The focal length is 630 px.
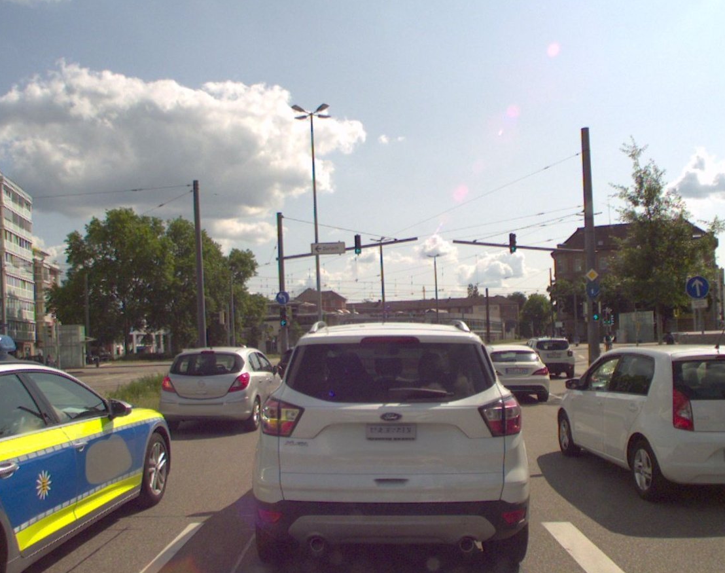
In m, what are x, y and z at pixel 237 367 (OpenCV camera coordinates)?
(-2.15, 1.39, 10.78)

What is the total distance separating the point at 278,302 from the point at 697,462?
23560 mm

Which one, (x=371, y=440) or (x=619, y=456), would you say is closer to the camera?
(x=371, y=440)

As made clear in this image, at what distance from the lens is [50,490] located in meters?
3.97

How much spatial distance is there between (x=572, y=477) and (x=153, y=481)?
4418mm

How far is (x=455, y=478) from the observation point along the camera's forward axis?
3564 mm

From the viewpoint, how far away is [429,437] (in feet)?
11.9

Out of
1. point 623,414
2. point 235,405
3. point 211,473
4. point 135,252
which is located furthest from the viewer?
point 135,252

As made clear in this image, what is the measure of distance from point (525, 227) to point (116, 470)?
25.7 metres

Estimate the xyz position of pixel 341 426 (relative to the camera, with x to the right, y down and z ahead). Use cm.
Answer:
(-12, 76, 342)

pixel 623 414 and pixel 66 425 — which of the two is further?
pixel 623 414

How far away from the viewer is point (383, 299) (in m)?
76.8

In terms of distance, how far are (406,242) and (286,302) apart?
5930 mm

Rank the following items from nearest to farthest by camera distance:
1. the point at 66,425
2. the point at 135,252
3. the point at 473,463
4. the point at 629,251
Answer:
the point at 473,463
the point at 66,425
the point at 629,251
the point at 135,252

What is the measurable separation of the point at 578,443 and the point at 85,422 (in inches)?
228

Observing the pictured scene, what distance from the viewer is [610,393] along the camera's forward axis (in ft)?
22.7

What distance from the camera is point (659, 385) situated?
585cm

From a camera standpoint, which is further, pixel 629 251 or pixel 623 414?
pixel 629 251

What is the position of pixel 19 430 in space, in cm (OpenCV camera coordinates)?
(-203, 84, 369)

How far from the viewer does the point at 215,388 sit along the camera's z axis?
34.7ft

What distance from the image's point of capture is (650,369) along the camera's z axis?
6.22m

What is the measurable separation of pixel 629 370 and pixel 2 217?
84.7m

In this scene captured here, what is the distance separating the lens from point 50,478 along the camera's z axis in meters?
3.99
